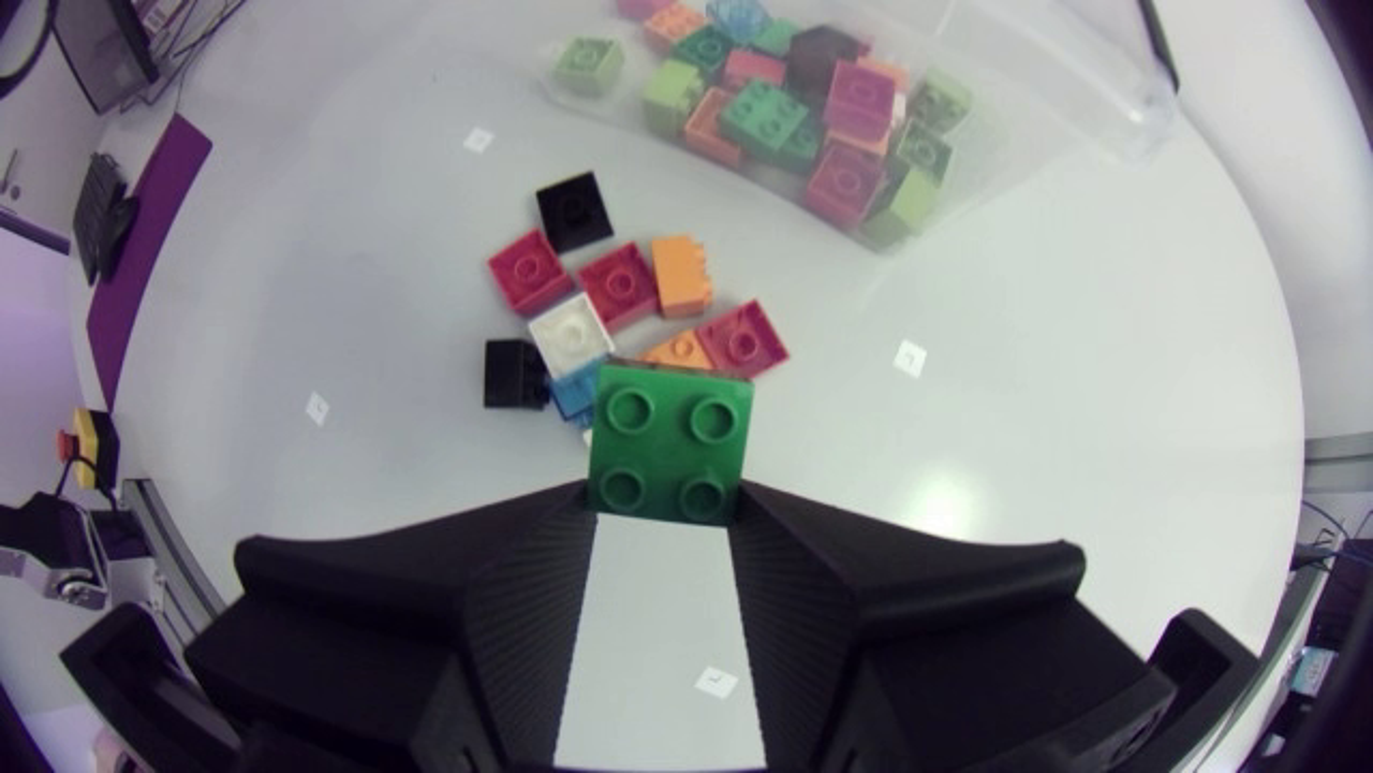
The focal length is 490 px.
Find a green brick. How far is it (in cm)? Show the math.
Location: (670, 436)
Edge pixels: (594, 435), (743, 453)
Size in pixels = sqrt((743 - 594)^2 + (453 - 435)^2) = 150 px
Physical size: about 2.9 cm
Depth = focal length * physical size / size in pixels = 490 * 2.9 / 150 = 9.5 cm
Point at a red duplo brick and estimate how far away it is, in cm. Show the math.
Location: (526, 269)
Edge pixels: (503, 292), (557, 257)
Size in pixels = sqrt((557 - 503)^2 + (292 - 257)^2) = 64 px
Physical size: about 3.3 cm
Depth = focal length * physical size / size in pixels = 490 * 3.3 / 64 = 25.3 cm
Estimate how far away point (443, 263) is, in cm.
25.7
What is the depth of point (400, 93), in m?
0.284
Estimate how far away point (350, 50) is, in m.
0.303
